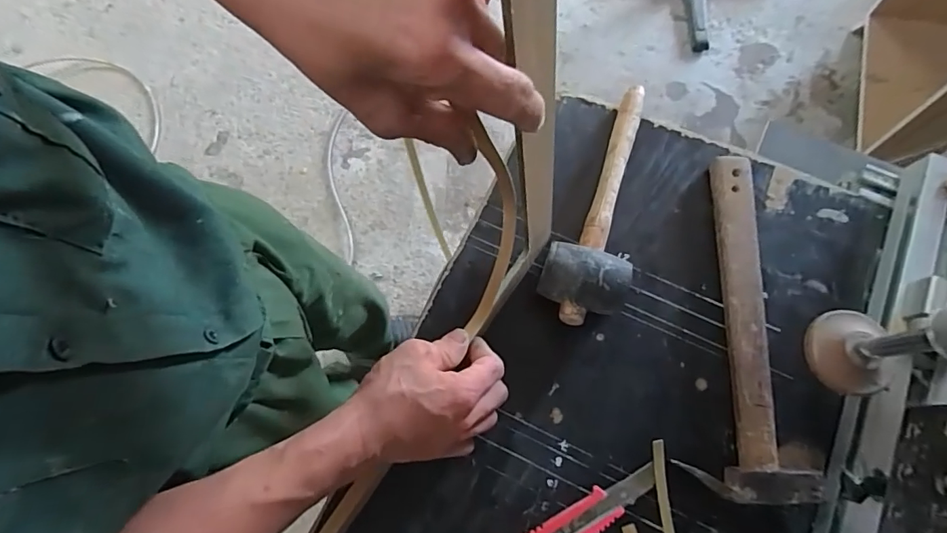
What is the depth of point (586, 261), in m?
0.465
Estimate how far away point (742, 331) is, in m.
0.454
